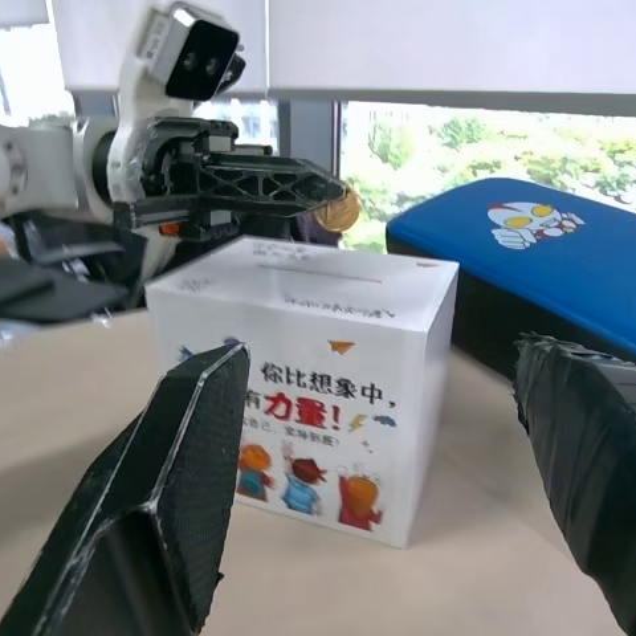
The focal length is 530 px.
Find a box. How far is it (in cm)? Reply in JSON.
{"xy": [345, 330], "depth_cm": 27.0}
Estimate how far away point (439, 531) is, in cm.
32.2
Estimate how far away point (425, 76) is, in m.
0.801
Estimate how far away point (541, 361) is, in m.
0.093
